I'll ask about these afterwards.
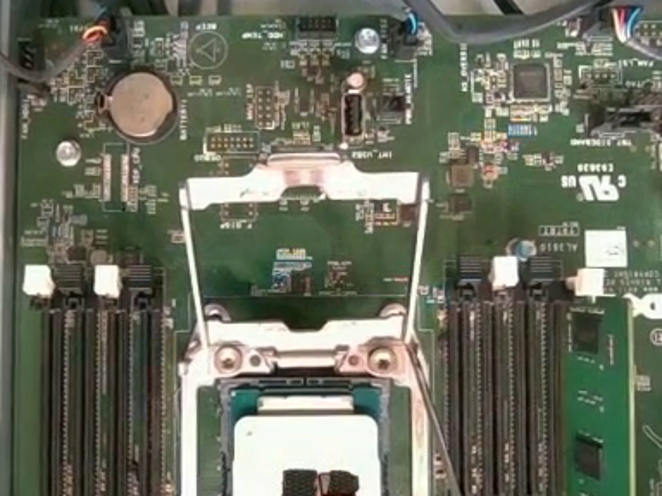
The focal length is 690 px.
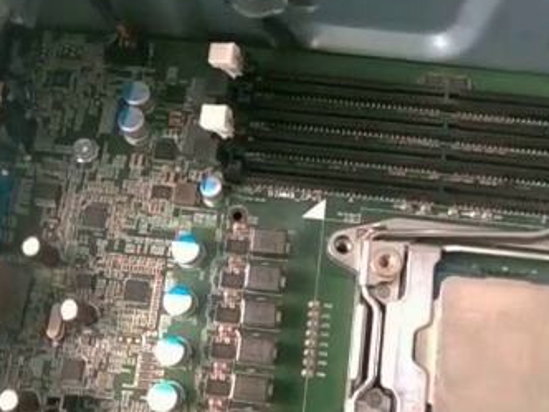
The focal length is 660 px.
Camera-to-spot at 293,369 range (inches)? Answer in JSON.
{"result_in": 7.2}
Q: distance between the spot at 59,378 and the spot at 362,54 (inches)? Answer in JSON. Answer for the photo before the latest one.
{"result_in": 5.4}
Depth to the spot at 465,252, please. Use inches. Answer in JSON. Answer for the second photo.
{"result_in": 7.3}
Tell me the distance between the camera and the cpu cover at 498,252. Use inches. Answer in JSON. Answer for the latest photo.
{"result_in": 7.3}
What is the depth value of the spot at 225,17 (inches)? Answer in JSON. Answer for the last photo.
{"result_in": 8.0}
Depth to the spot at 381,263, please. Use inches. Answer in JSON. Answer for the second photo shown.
{"result_in": 7.3}
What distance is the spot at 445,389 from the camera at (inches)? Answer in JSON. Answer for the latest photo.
{"result_in": 6.8}
